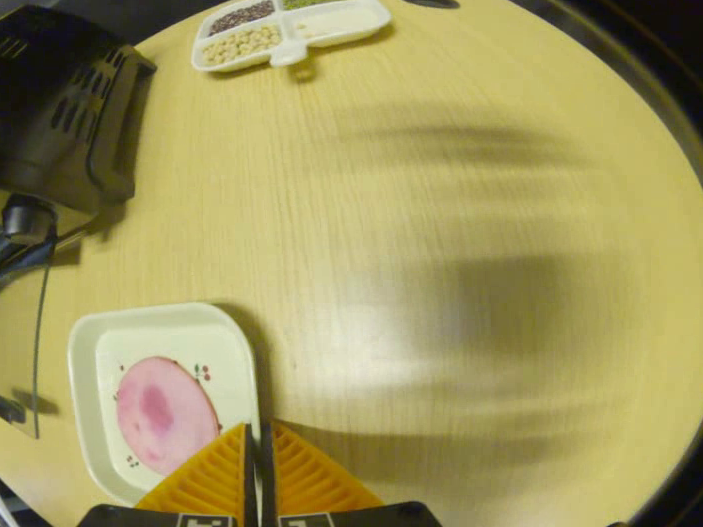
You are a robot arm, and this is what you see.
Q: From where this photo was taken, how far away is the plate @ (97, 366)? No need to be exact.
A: 15cm
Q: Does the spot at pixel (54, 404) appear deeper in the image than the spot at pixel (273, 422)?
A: yes
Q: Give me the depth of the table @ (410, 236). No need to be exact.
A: 14cm
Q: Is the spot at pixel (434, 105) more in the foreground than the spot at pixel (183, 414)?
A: no
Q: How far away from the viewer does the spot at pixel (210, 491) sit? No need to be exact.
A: 7cm
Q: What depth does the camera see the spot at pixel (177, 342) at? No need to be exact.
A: 14cm
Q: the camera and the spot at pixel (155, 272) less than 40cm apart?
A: yes
